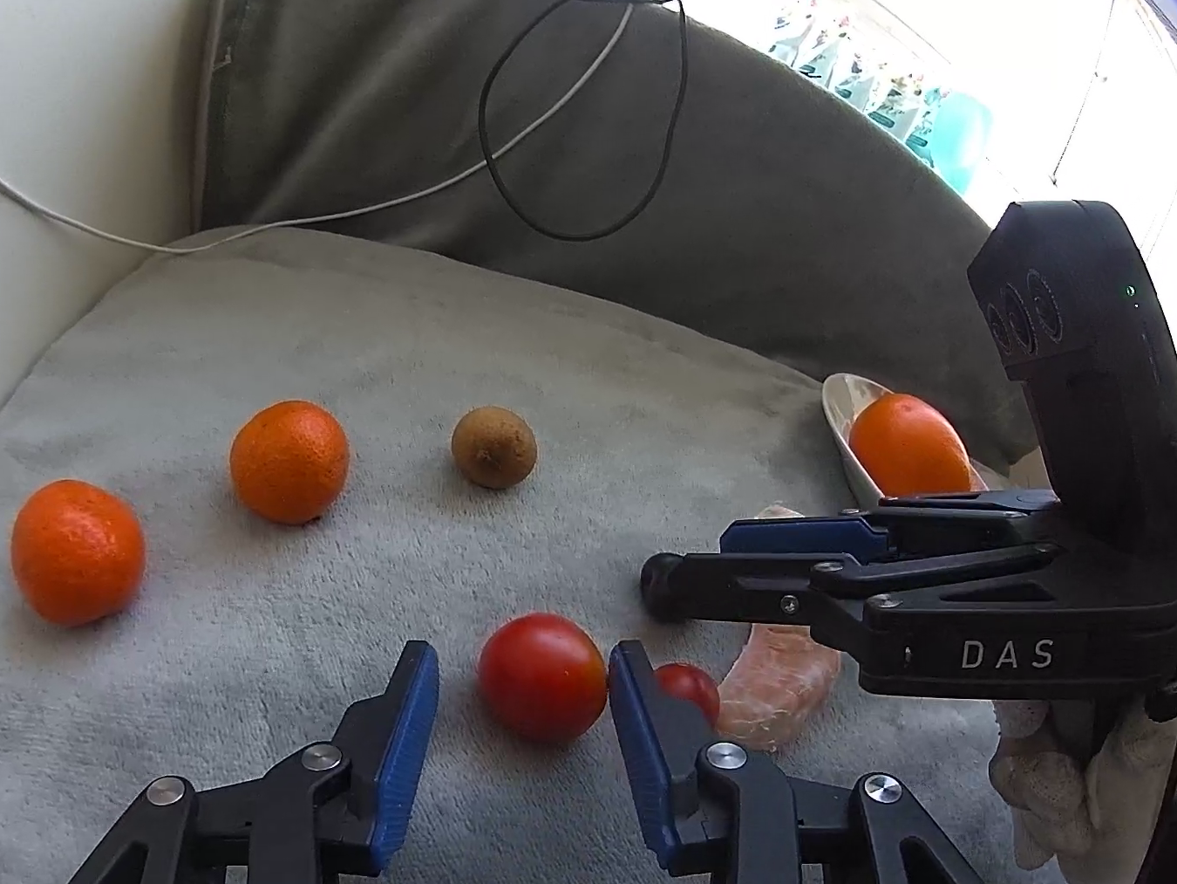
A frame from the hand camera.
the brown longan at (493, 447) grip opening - 1.1 inches
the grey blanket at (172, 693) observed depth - 4.2 inches
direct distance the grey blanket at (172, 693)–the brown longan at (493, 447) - 4.7 inches
